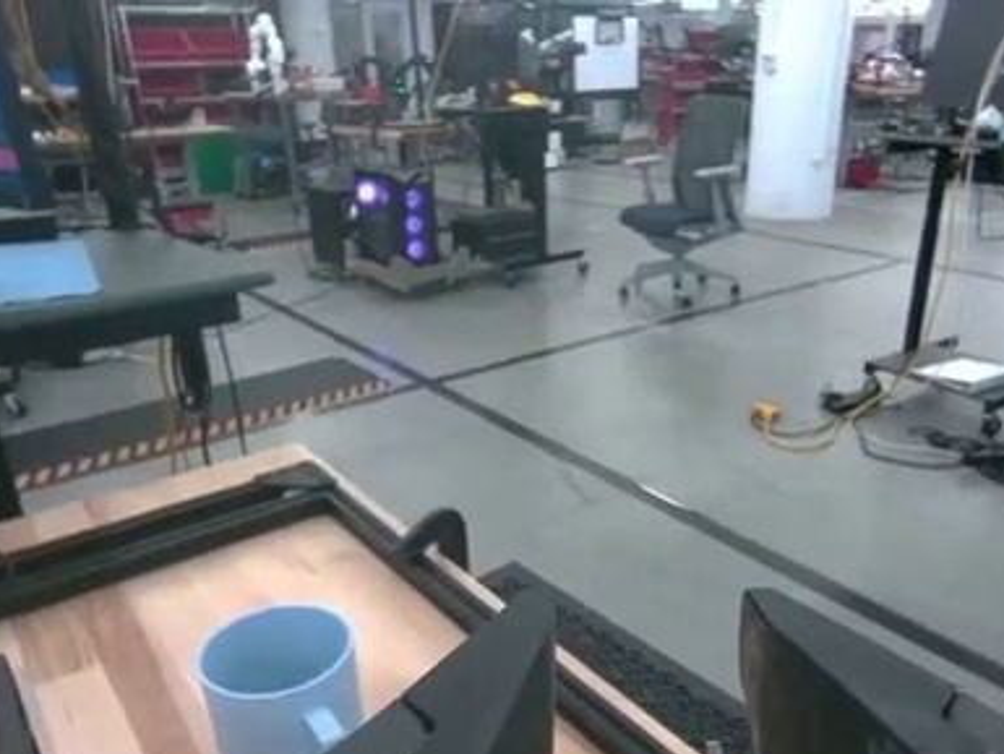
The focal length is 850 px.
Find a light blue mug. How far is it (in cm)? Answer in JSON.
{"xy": [277, 661], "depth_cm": 51.3}
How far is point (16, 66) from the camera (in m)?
0.77
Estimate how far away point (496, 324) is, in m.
4.22
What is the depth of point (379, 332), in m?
4.12
